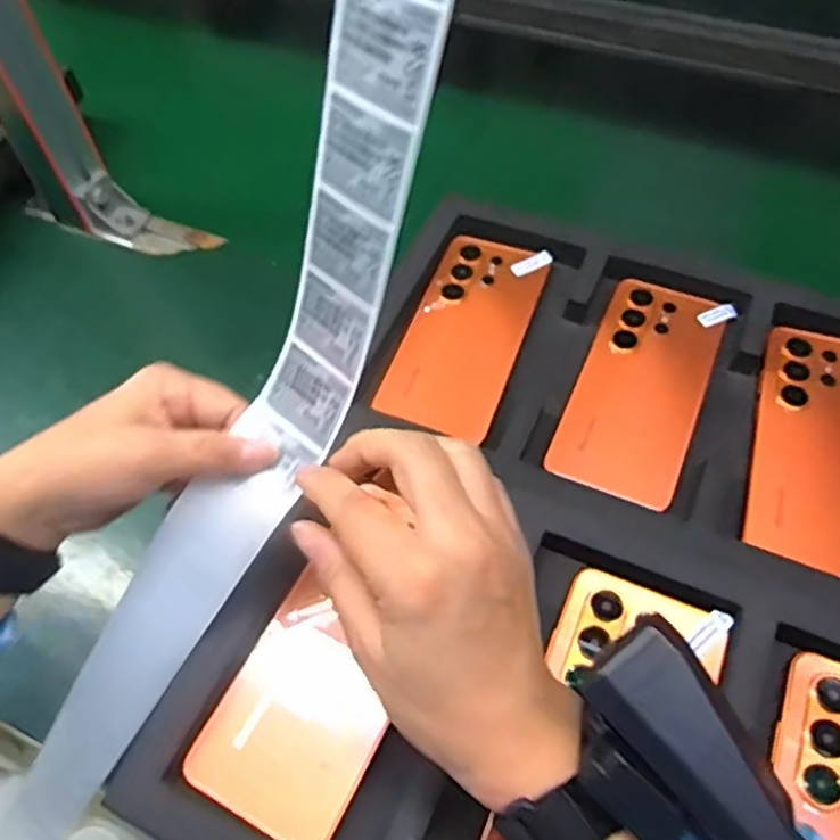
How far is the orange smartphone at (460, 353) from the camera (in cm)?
50.8
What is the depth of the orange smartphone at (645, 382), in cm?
47.6
